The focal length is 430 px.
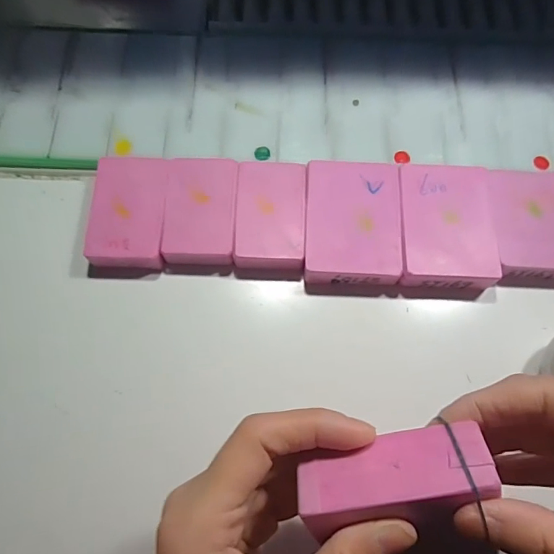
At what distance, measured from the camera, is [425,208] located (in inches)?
10.57

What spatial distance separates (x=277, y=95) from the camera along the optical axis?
1.036 ft

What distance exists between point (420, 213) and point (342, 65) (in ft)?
0.448

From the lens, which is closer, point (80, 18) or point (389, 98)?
point (389, 98)

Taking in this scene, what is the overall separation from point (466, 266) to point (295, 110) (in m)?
0.160

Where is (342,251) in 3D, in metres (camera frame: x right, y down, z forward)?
(0.039, -0.015, 0.260)

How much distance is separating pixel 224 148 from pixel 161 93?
2.53 inches

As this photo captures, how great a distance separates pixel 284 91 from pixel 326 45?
2.14 inches

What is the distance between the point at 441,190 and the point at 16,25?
0.338 metres

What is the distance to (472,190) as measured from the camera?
0.273m

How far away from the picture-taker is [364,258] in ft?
0.850

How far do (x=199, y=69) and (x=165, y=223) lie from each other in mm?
131

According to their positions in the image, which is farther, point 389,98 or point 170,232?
point 389,98

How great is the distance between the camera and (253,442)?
0.473 feet

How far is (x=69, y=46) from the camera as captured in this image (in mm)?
332

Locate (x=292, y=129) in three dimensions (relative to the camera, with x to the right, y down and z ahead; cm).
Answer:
(1.1, -10.2, 30.5)

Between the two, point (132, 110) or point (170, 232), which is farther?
point (132, 110)

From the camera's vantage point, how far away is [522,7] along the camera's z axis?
1.183 feet

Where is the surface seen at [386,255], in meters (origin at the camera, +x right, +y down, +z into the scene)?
(0.066, -0.013, 0.259)

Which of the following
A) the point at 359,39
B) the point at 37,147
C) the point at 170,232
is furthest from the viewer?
the point at 359,39

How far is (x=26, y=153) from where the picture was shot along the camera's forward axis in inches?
11.83

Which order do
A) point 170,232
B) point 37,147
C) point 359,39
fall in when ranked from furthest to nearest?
1. point 359,39
2. point 37,147
3. point 170,232

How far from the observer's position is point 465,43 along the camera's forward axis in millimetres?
339
